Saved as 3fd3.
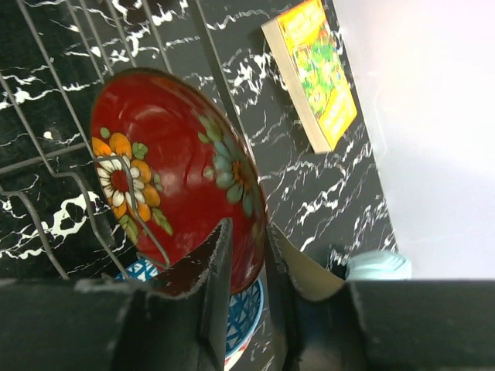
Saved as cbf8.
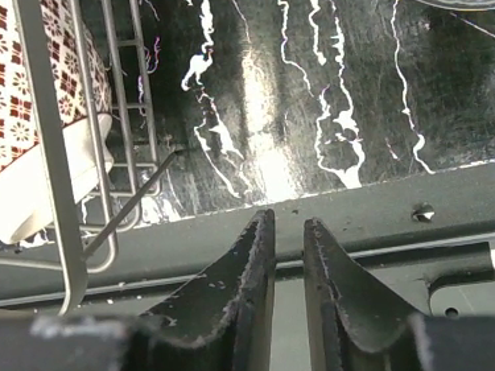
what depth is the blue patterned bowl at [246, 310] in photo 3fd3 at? About 0.206 m from the camera.
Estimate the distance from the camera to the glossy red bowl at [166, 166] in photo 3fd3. Somewhere near 0.200 m.
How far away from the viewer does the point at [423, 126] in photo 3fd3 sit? About 0.543 m.
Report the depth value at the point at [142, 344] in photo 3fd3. 0.044 m or so.
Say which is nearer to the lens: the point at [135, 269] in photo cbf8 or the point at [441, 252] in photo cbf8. Pretty sure it's the point at [441, 252] in photo cbf8.
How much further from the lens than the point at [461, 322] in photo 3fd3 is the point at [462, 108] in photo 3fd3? I'd say 0.460 m.
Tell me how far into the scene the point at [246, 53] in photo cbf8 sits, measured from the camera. The depth is 0.253 m.
